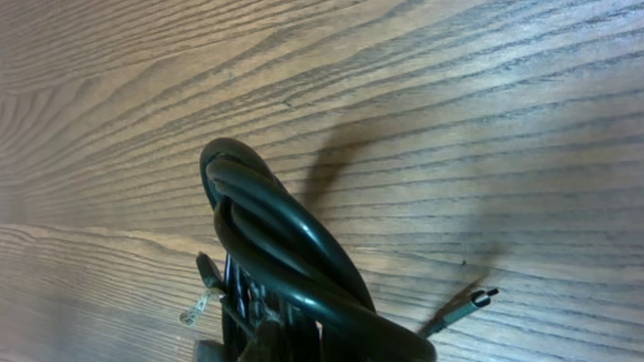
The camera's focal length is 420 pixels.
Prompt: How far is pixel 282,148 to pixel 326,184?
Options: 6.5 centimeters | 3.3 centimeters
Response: 3.3 centimeters

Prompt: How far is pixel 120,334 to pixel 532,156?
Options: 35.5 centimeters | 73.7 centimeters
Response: 35.5 centimeters

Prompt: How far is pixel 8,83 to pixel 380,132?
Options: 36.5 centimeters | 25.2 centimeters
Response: 36.5 centimeters

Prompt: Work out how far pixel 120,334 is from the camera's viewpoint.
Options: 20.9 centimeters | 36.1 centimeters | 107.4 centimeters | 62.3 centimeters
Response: 36.1 centimeters

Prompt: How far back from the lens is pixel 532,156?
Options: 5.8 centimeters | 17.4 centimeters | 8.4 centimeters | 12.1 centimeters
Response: 17.4 centimeters

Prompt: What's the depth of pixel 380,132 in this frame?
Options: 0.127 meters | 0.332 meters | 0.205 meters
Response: 0.205 meters

